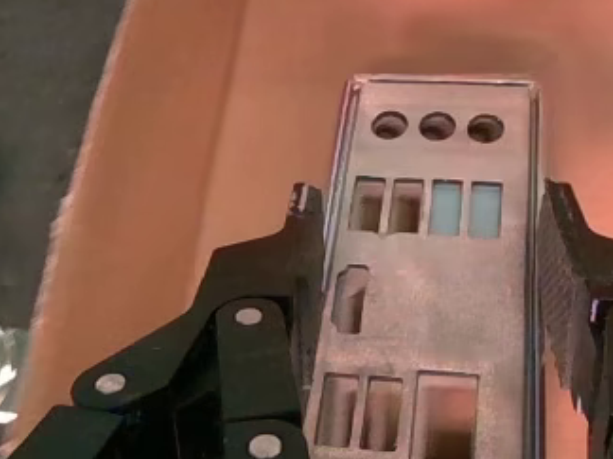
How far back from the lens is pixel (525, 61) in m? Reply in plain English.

Maybe 0.246 m.

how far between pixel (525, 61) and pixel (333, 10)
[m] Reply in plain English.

0.066 m or so.

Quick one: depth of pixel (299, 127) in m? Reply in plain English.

Estimated at 0.262 m.

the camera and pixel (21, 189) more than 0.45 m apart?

no

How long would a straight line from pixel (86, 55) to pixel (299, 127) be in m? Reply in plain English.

~0.089 m

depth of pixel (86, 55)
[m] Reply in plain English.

Around 0.298 m.

